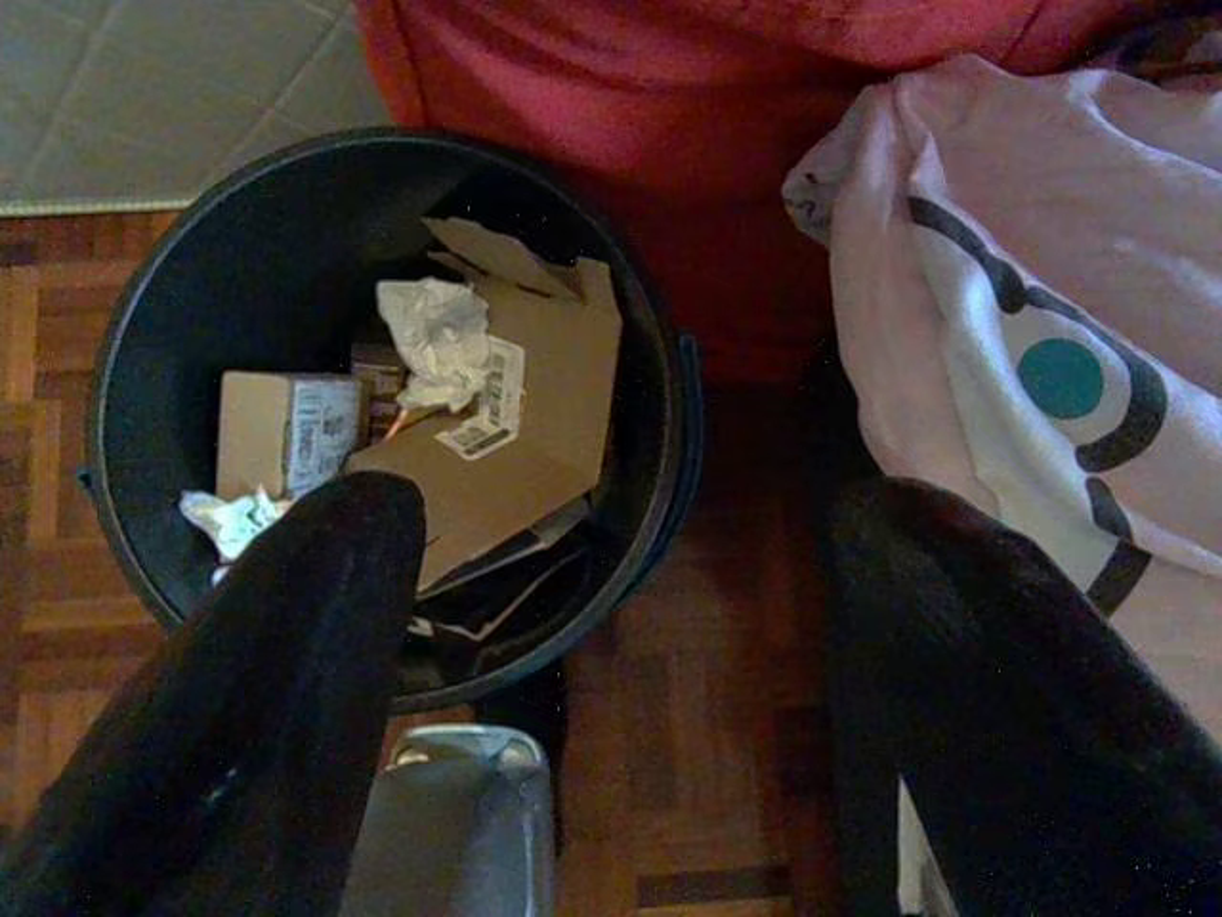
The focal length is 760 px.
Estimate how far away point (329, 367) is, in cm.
53.3
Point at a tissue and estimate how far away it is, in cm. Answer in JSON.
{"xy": [434, 316], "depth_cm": 51.0}
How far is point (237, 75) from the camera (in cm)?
53.2
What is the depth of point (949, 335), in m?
0.27
